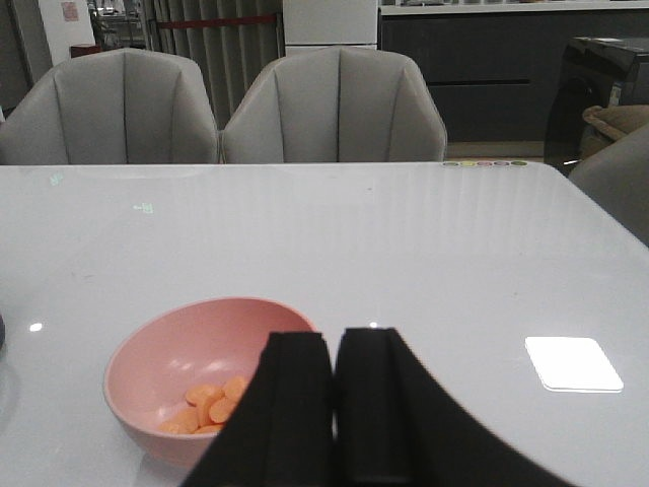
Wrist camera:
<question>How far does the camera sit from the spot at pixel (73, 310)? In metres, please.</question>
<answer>~0.476 metres</answer>
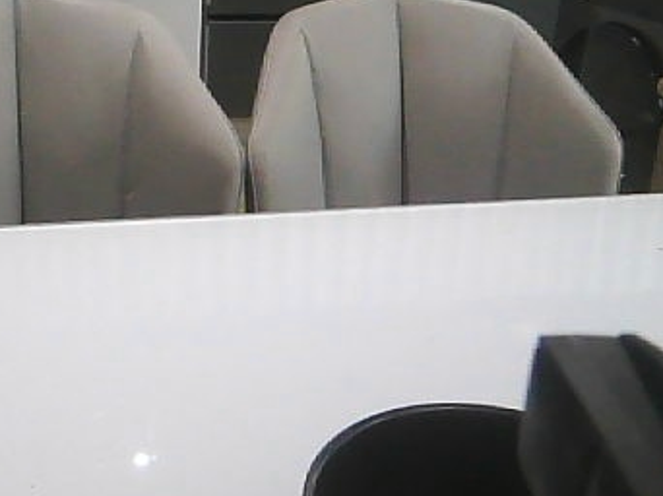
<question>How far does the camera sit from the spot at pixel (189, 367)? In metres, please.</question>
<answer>~0.671 metres</answer>
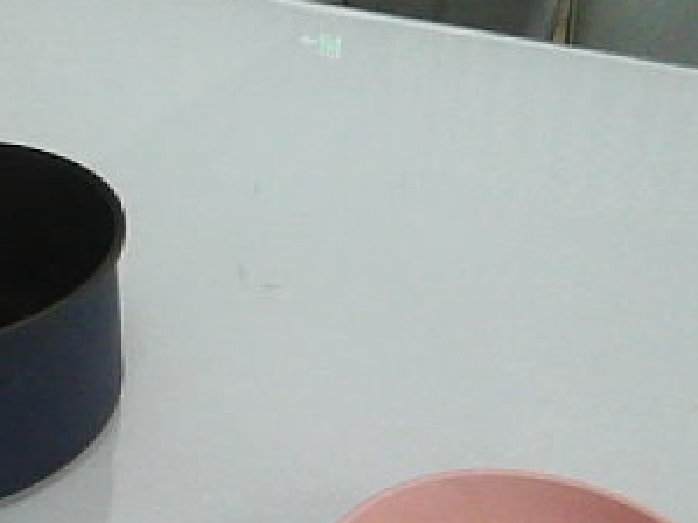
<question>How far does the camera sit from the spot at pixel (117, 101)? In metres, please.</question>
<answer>~0.782 metres</answer>
